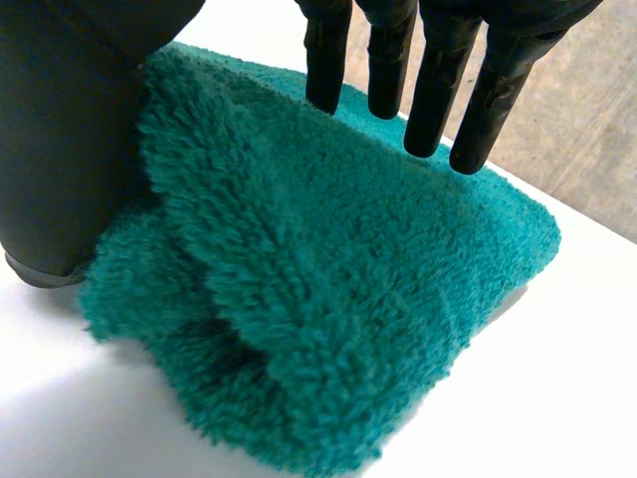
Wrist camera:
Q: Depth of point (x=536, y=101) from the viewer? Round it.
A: ~61 cm.
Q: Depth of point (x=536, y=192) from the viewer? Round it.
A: ~59 cm.
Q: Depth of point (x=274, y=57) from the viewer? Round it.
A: ~77 cm.
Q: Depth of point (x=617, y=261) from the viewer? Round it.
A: ~39 cm.
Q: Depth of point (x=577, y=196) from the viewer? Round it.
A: ~58 cm.
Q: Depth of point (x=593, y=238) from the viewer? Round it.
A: ~45 cm.
